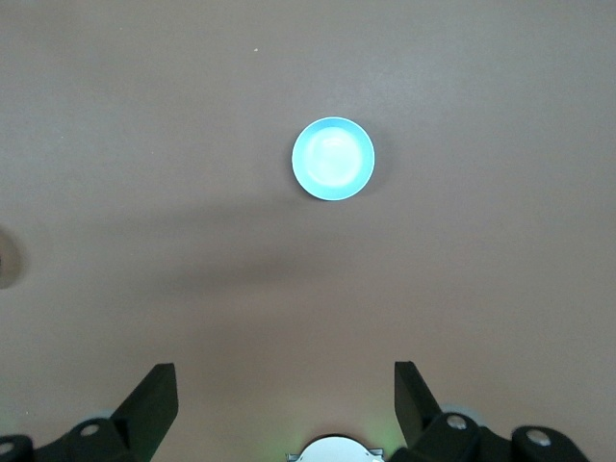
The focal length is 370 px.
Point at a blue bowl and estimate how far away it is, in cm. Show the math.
Pixel: (332, 161)
Edges: (333, 116), (333, 199)
Span in pixels = 199 - 116 = 83 px
Real span ≈ 12.3 cm
Depth = focal length × real span / span in pixels = 370 × 12.3 / 83 = 54.8 cm
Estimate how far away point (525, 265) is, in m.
0.607
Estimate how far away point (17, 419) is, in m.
0.719
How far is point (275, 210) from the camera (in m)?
0.606
